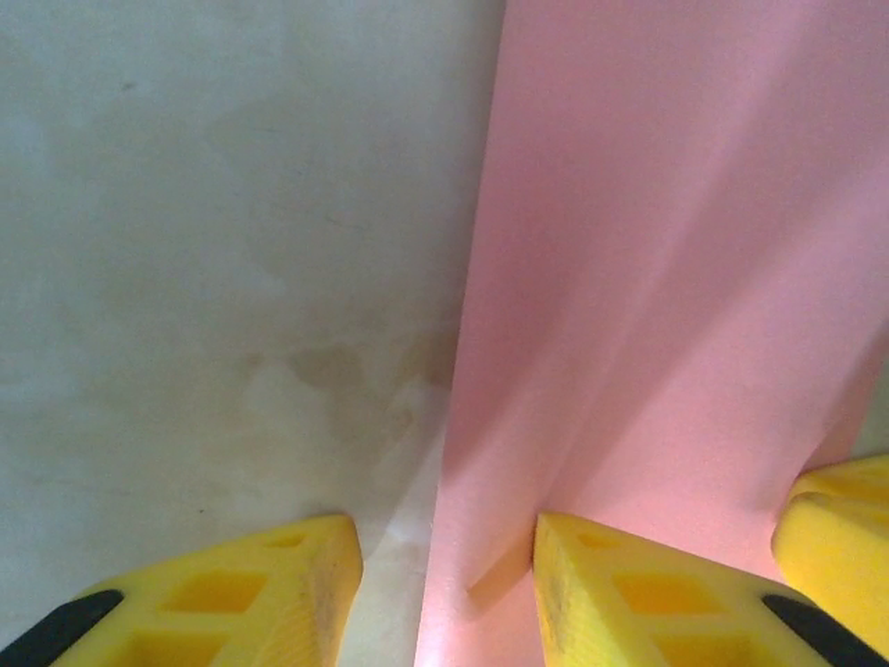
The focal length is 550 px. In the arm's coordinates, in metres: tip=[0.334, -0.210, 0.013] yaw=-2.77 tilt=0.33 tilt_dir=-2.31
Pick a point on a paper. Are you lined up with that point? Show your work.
Paper: at (654, 250)
Where the gripper would land: (438, 533)
Gap right in the image ~ 0.035 m
Gap up in the image ~ 0.049 m
Image right, in the arm's axes = (cos(yaw), sin(yaw)) = (cos(-2.77), sin(-2.77)) = (-0.932, -0.363)
Image up, in the arm's axes = (-sin(yaw), cos(yaw)) = (0.363, -0.932)
Move = gap right * image right + gap up * image up = 0.035 * (-0.932, -0.363) + 0.049 * (0.363, -0.932) = (-0.015, -0.058) m
Target = tip + move = (0.334, -0.210) + (-0.015, -0.058) = (0.319, -0.268) m
Length of the move = sqrt((-0.015)**2 + (-0.058)**2) = 0.060 m
Lined up (within 0.02 m)? 0.060 >= 0.02, so no
